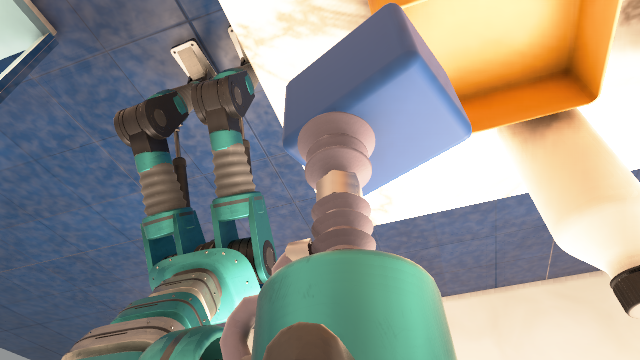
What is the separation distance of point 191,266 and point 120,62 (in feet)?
2.77

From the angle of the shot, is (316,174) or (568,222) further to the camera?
(568,222)

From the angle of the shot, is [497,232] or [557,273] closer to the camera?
[497,232]

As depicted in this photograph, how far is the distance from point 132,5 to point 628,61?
122.3cm

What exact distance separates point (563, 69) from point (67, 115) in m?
1.58

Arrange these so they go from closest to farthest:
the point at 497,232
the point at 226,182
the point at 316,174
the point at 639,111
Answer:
the point at 316,174 < the point at 639,111 < the point at 226,182 < the point at 497,232

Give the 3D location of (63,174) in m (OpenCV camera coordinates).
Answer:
(-1.088, -0.023, 1.629)

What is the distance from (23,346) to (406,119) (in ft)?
12.54

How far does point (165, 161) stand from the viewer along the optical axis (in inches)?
36.05

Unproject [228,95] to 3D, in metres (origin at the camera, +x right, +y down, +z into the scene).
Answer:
(-0.198, -0.183, 0.832)

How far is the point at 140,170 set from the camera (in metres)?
0.88

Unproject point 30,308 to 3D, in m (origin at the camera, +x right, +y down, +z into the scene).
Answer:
(-1.869, 0.830, 2.479)

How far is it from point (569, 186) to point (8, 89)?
121.2 cm

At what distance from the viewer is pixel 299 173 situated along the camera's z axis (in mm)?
1657

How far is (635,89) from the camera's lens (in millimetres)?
363

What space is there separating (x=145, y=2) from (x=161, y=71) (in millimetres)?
227

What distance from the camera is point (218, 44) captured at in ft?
4.04

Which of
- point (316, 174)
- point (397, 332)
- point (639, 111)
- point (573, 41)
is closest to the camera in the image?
point (397, 332)

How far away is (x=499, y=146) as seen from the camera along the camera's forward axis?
0.41 metres

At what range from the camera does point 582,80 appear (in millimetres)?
325

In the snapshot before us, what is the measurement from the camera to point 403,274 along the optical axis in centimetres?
7.0

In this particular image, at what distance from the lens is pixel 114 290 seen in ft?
7.67

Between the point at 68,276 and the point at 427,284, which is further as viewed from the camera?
the point at 68,276
